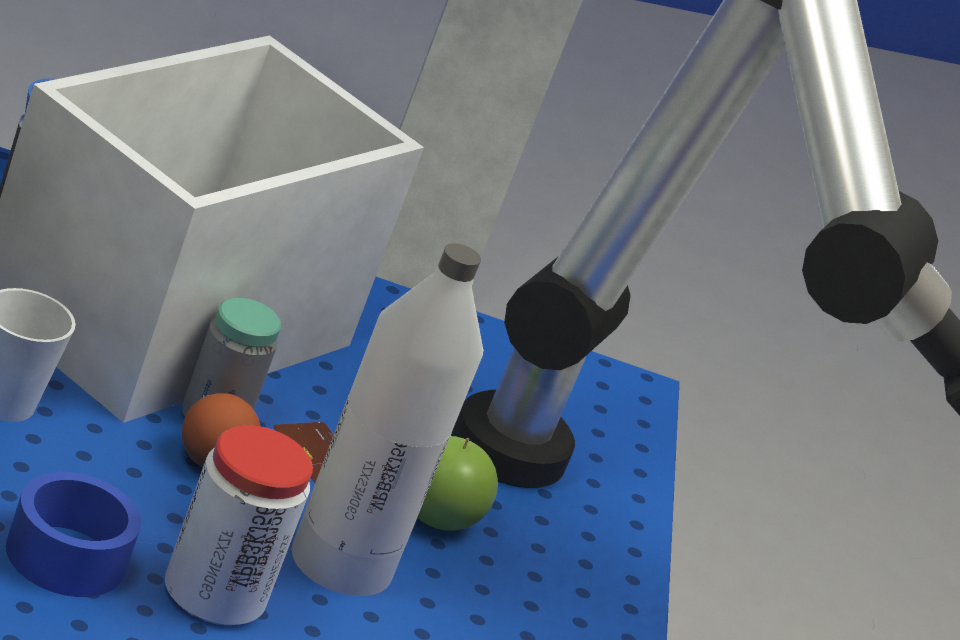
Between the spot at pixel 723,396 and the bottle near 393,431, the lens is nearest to the bottle near 393,431.
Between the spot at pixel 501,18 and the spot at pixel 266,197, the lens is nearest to the spot at pixel 266,197.
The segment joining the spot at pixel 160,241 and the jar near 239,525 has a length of 1.0 feet.
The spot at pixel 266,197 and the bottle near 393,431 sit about 0.9 feet from each other.
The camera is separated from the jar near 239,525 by 7.2 feet.
